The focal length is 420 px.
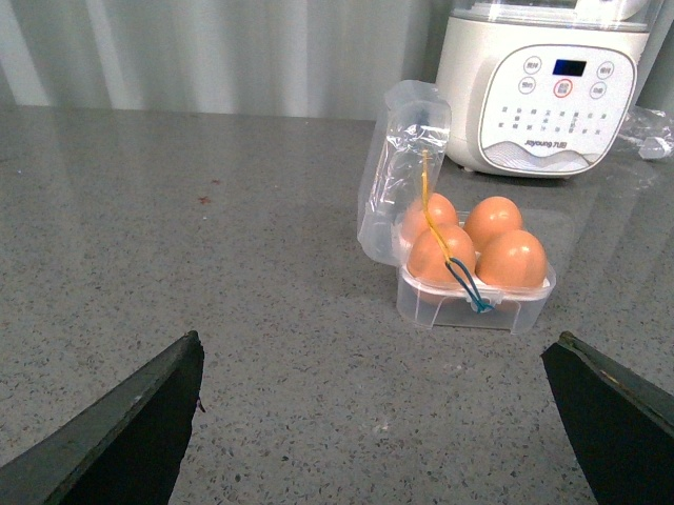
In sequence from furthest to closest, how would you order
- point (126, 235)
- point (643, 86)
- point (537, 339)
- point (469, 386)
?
1. point (643, 86)
2. point (126, 235)
3. point (537, 339)
4. point (469, 386)

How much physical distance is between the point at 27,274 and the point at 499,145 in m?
0.454

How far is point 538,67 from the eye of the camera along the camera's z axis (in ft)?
1.354

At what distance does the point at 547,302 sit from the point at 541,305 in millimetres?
49

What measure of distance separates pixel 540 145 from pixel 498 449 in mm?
364

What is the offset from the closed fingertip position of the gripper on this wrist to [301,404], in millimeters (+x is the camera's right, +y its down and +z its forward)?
(-27, 53, 113)

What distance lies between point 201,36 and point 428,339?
61.7cm

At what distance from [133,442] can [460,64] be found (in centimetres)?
49.8

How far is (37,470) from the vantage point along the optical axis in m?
0.059

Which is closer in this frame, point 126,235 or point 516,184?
point 126,235

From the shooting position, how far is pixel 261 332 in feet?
0.854

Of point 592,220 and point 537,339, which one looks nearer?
point 537,339

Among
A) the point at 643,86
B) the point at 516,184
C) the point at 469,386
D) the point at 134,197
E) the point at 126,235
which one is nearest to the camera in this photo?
the point at 469,386

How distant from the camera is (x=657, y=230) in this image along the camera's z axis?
1.374ft

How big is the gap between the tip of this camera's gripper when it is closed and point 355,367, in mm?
142

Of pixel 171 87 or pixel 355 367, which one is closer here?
pixel 355 367

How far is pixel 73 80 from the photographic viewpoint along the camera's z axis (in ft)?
2.255

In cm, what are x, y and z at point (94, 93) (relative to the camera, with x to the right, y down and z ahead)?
(-40.6, -27.8, 69.8)

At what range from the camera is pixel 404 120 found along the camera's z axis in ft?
0.669

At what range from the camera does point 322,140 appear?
62.6 cm

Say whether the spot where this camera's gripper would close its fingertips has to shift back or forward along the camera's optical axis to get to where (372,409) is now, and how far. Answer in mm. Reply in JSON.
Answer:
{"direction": "forward", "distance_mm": 112}

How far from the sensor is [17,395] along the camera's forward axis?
0.700ft

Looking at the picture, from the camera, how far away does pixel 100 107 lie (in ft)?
2.380

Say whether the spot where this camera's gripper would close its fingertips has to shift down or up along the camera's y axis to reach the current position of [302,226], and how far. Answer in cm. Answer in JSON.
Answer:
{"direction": "up", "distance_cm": 5.1}

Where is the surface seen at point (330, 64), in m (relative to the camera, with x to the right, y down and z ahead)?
(-0.010, -0.311, 0.669)

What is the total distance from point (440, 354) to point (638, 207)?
0.369 meters

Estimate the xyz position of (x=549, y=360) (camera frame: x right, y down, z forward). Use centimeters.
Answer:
(5.1, 2.4, 10.0)
